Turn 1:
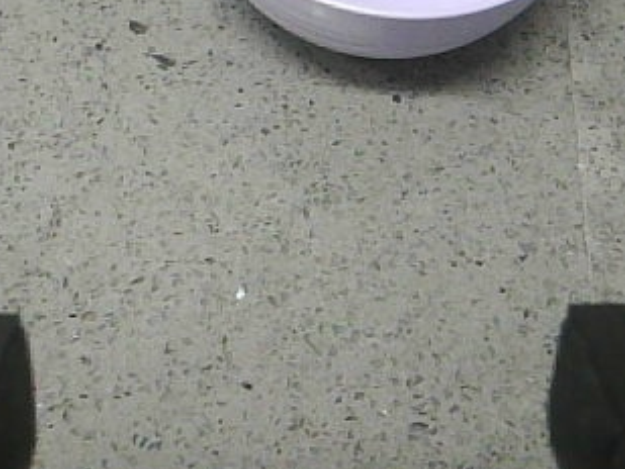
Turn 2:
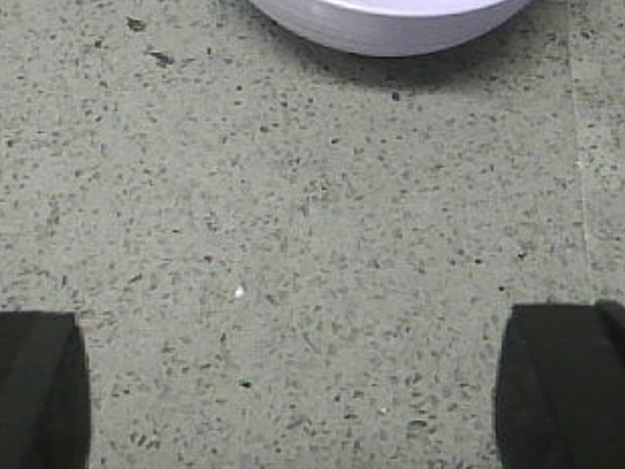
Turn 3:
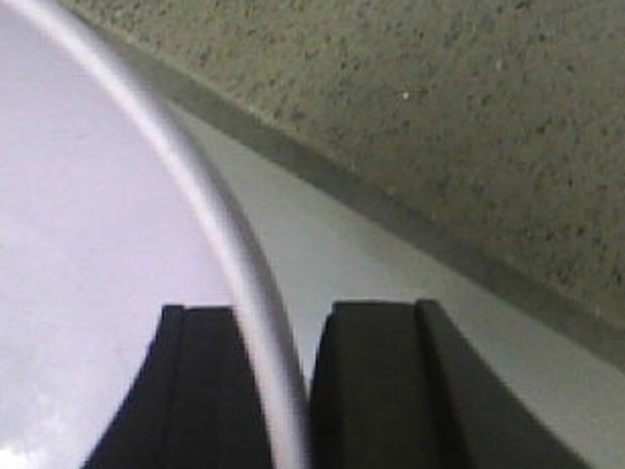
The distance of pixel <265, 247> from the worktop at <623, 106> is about 13 centimetres.
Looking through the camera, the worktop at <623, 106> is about 34 centimetres away.
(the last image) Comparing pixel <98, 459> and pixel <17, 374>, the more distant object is pixel <17, 374>.
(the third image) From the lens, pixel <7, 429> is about 16 centimetres away.
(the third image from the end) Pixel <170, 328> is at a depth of 30 centimetres.
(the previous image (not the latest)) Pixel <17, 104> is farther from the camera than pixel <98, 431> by 4 centimetres.
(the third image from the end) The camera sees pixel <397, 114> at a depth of 34 centimetres.
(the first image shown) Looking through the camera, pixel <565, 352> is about 11 centimetres away.
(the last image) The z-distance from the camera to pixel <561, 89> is 34 centimetres.
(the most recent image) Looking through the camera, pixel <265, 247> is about 36 centimetres away.
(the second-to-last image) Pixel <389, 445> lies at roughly 29 centimetres from the camera.
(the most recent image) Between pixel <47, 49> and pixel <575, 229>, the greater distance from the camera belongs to pixel <575, 229>.
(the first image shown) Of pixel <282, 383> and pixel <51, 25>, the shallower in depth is pixel <282, 383>.
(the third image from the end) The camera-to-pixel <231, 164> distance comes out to 33 centimetres.
